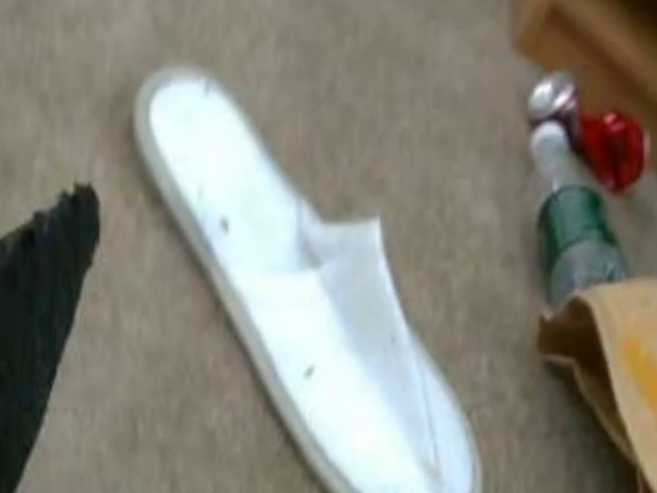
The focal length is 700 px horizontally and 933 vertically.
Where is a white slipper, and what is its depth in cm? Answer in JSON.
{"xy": [359, 393], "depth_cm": 37.1}
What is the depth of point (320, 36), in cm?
58.9
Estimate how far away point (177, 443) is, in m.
0.337
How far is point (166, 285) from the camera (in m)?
0.380
